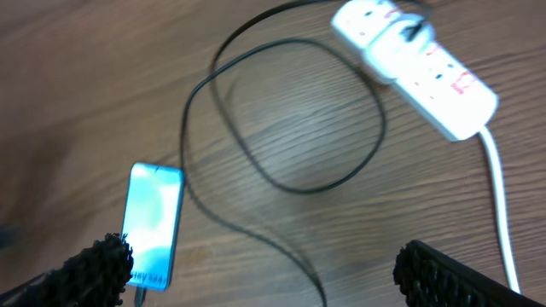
From end to end, how long is the phone? Roughly is fine. Answer in a sentence.

The actual length of the phone is close to 0.16 m.

